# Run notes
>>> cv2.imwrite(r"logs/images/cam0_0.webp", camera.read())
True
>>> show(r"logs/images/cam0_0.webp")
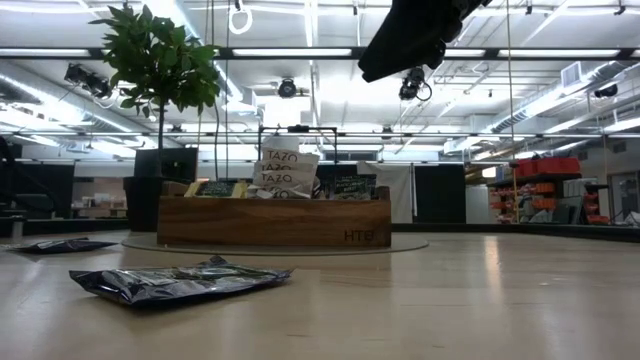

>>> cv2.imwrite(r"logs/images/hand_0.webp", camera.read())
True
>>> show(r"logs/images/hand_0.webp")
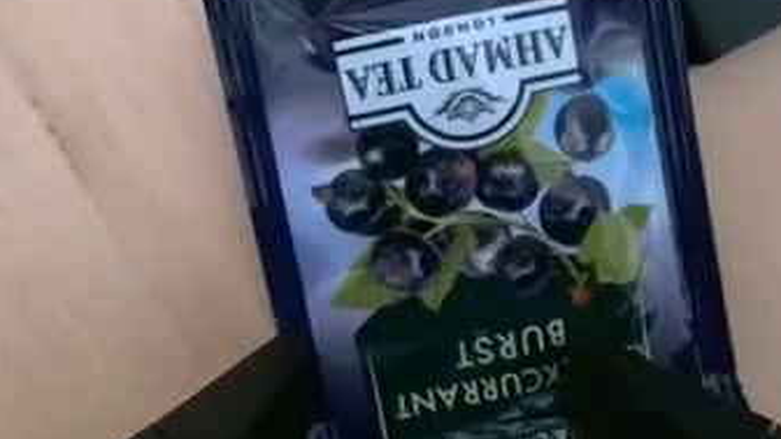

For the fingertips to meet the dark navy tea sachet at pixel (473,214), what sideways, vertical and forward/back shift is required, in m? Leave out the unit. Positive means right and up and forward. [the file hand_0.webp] (0.004, 0.023, 0.003)
